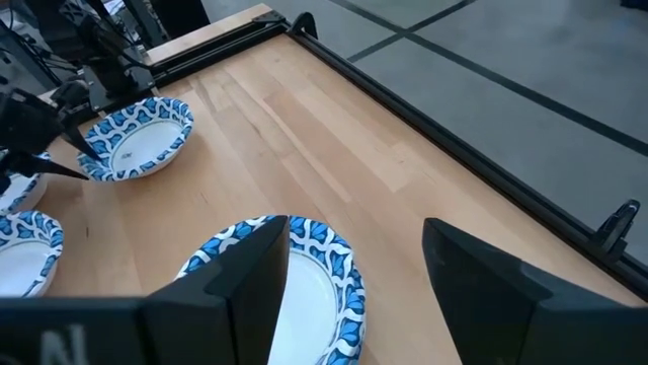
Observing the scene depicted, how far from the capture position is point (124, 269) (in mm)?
419

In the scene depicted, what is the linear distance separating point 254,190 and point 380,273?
0.212m

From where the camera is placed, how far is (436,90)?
1971mm

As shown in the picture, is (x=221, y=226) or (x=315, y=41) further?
(x=315, y=41)

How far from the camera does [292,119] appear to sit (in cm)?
56.1

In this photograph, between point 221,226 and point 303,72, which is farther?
point 303,72

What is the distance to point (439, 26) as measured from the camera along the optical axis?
2449 mm

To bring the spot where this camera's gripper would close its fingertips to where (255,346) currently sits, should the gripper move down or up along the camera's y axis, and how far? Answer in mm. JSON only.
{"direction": "down", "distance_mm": 20}

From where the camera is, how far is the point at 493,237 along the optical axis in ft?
1.222

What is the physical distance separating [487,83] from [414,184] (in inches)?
72.03

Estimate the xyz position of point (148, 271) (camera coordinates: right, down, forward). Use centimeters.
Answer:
(-21.9, 11.1, 41.2)

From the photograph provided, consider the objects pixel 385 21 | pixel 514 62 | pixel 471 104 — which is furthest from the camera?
pixel 385 21

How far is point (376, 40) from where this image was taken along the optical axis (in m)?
2.460

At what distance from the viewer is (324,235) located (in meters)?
0.328

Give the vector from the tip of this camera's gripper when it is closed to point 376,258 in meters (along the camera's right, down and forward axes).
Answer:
(0.050, 0.067, 0.269)

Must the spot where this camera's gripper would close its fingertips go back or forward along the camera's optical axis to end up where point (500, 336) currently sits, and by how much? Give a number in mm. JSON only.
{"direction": "back", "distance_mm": 41}

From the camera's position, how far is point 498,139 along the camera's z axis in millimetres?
1654

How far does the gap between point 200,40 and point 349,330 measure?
775mm

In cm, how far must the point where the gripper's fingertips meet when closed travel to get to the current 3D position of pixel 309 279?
24.1

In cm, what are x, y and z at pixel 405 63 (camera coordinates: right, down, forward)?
(55.3, -79.8, 220.3)

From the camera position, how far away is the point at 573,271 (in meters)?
0.336

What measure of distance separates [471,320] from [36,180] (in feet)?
2.101

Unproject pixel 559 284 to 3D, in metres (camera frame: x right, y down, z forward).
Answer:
(0.047, 0.020, 0.065)

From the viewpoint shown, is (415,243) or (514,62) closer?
(415,243)

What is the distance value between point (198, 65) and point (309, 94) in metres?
0.286

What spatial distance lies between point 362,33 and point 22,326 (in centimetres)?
278.8

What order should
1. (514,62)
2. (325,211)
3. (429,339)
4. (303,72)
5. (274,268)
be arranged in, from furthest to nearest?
(514,62) → (303,72) → (325,211) → (429,339) → (274,268)
